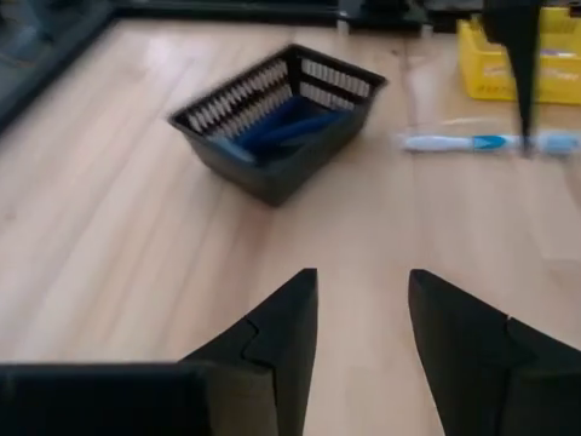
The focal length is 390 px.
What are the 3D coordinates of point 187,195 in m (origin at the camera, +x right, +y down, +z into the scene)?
(-0.084, -0.018, 0.334)

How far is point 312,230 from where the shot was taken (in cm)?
29.9

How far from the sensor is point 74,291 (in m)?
0.282

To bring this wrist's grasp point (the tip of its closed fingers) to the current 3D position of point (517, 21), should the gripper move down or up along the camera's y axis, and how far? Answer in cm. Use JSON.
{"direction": "up", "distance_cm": 11.6}

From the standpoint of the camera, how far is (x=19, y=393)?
3.7 cm

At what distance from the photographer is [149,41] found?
52.1cm

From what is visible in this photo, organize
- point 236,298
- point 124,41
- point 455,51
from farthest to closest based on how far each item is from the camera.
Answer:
point 124,41 → point 455,51 → point 236,298

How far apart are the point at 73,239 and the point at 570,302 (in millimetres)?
359

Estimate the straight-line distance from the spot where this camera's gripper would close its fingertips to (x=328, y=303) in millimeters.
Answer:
155

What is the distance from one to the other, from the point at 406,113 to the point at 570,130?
16.0 centimetres

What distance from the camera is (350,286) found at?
0.871 feet

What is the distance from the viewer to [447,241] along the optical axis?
11.13 inches

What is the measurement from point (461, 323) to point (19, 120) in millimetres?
479

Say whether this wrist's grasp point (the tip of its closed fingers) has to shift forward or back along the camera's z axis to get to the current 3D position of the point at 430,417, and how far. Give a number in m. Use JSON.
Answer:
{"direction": "forward", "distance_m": 0.100}

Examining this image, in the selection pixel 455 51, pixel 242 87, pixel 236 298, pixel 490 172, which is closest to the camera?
pixel 236 298

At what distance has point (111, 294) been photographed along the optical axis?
277mm

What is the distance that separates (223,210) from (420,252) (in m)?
0.157

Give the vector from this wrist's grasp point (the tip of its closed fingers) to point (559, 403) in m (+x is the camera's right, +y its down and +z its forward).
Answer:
(0.011, 0.002, -0.064)

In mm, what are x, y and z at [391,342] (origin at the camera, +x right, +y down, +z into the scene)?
(63, 77, 237)

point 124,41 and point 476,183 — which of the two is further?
point 124,41

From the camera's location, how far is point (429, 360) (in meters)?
0.087

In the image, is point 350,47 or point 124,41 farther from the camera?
point 124,41

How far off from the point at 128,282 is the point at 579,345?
29.8 centimetres

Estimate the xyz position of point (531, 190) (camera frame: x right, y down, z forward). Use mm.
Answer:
(202, -23, 308)

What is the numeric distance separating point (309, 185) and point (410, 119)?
0.447 feet

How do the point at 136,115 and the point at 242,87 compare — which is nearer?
the point at 242,87

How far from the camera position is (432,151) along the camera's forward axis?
348 mm
